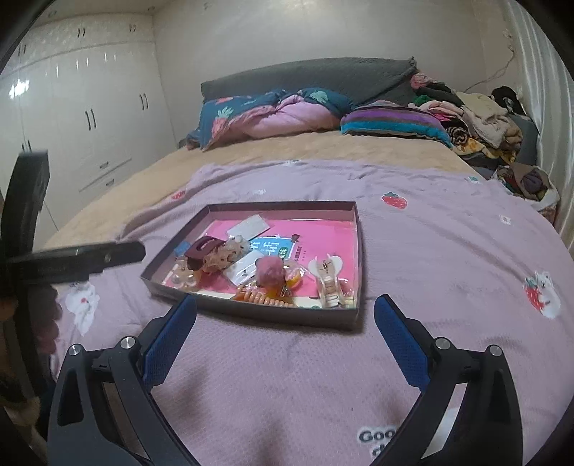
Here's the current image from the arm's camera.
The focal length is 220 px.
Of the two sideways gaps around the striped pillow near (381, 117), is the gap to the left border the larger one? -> yes
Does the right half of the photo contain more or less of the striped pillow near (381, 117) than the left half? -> more
